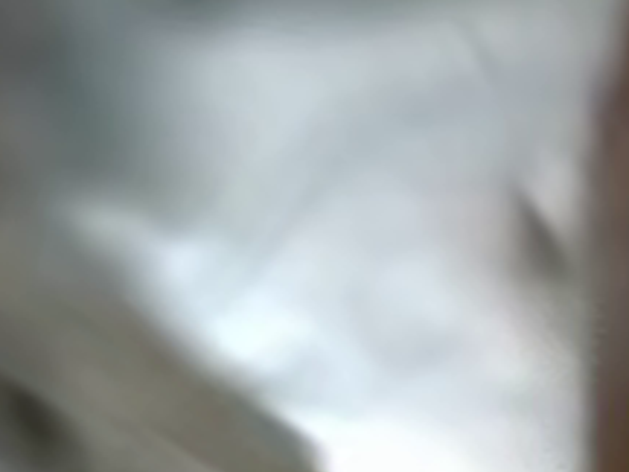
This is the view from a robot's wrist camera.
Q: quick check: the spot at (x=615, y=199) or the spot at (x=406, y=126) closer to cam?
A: The spot at (x=406, y=126)
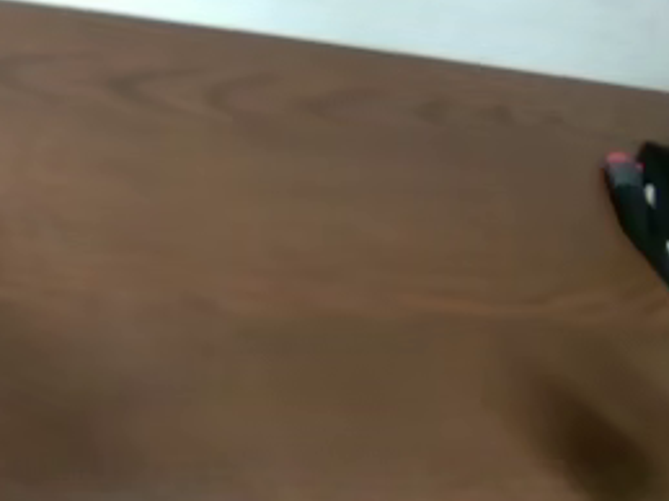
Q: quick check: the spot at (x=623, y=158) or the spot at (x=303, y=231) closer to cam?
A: The spot at (x=303, y=231)
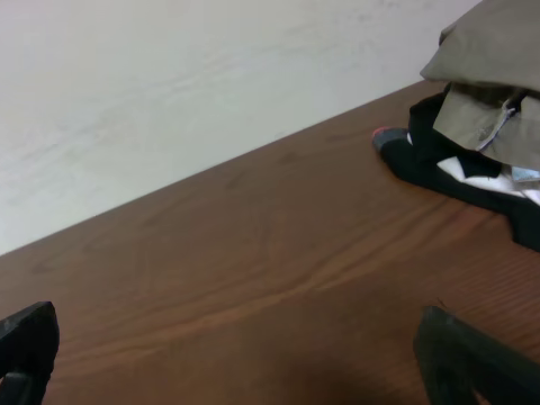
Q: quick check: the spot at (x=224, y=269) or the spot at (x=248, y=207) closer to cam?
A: The spot at (x=224, y=269)
